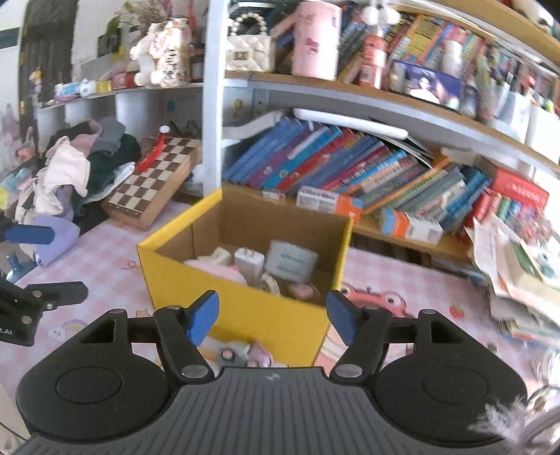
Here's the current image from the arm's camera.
- distance camera to the spot at (x=363, y=215): 0.595 meters.
- distance camera to the spot at (x=307, y=141): 0.561 meters.
- distance camera to the spot at (x=330, y=188): 0.596 meters.
- distance camera to the spot at (x=343, y=254): 0.313 meters.
- distance camera to the spot at (x=109, y=178): 0.559 meters.
